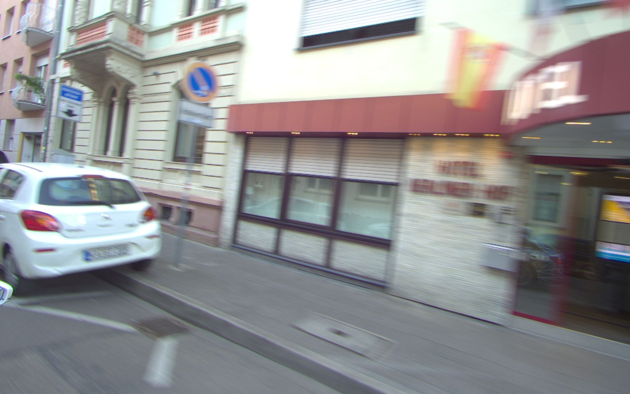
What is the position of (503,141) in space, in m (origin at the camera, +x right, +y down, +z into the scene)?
(2.63, -0.87, 4.56)

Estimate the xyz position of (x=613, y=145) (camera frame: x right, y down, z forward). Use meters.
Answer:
(3.59, -0.70, 3.91)

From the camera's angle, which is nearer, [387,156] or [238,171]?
[387,156]

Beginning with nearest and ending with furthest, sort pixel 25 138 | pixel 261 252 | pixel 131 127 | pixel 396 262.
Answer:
pixel 396 262, pixel 261 252, pixel 131 127, pixel 25 138

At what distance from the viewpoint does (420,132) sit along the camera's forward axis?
16.5 feet

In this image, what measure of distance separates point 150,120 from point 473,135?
8411mm

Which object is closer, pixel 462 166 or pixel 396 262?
pixel 462 166

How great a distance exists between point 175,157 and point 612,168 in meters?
9.10

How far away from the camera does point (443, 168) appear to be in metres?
4.93

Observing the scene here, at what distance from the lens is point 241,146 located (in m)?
7.22

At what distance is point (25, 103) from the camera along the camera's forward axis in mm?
12550

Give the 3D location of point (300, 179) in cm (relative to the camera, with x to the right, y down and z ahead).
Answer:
(-34, -56, 700)

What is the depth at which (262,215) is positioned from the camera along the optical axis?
7.46 metres

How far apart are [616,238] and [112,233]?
7086 mm

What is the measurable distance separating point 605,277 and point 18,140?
68.0 ft

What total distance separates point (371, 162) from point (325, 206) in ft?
4.74

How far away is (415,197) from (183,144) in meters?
6.99

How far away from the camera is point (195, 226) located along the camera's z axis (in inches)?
306

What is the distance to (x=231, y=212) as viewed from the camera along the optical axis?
7.29m

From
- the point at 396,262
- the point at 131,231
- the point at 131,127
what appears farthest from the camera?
the point at 131,127

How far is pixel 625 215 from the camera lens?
18.8ft

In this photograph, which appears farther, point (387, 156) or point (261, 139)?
point (261, 139)

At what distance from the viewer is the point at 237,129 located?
22.8ft
